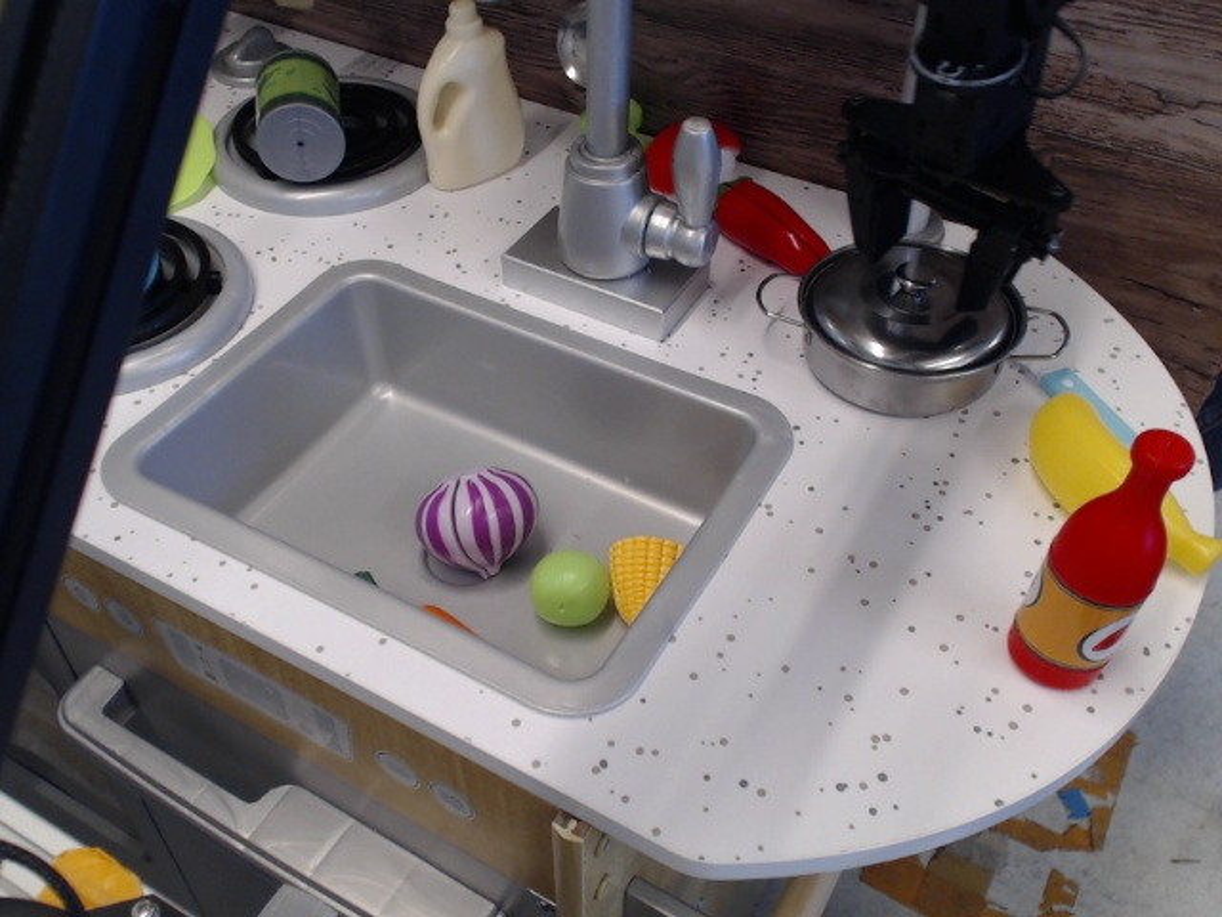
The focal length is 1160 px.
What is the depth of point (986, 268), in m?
0.464
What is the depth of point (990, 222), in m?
0.456
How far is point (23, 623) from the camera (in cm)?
18.0
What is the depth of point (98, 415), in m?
0.173
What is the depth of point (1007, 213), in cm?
44.9
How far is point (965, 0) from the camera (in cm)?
39.5
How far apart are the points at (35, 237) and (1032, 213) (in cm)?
38.6
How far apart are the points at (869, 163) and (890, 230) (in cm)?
4.6
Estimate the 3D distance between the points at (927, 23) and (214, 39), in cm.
31.8
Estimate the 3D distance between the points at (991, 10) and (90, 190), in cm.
33.0
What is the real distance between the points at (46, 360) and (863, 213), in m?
0.394
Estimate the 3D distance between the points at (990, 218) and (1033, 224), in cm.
1.7
